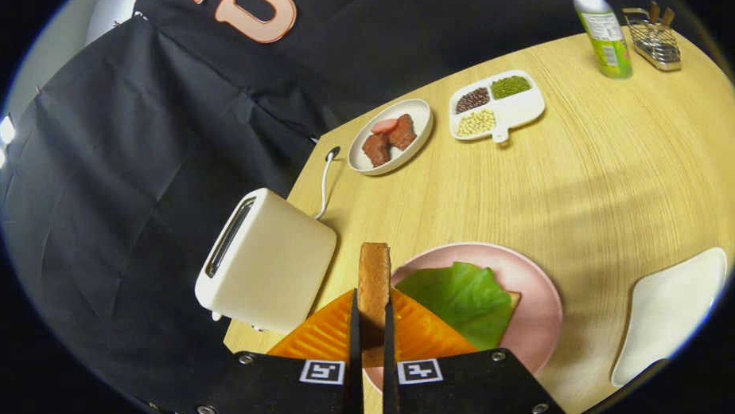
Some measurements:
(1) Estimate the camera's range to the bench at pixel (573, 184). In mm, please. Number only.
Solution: 214
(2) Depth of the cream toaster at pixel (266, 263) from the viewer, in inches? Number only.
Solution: 13.0
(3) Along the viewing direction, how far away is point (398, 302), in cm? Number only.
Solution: 13.2
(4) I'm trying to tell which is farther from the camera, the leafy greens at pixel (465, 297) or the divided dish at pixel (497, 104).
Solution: divided dish
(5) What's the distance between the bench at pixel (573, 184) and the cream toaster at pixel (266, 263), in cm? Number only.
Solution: 38.9
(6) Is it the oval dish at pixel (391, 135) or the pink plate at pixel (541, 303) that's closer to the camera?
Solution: pink plate
